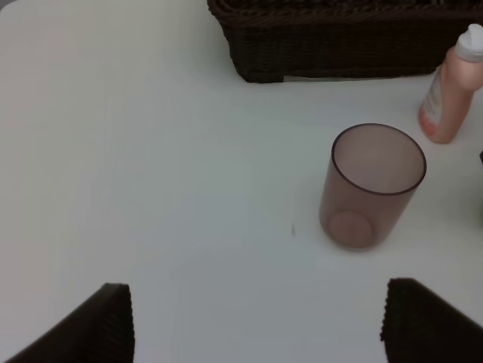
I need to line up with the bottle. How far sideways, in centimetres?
right: 19.1 cm
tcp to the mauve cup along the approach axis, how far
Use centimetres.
24.8 cm
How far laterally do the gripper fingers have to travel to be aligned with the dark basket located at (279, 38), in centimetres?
right: 3.3 cm
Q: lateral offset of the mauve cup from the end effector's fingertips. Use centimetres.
right: 10.5 cm
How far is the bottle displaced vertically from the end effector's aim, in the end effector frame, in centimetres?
up: 0.1 cm
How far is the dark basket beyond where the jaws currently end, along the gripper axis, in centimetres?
38.5 cm
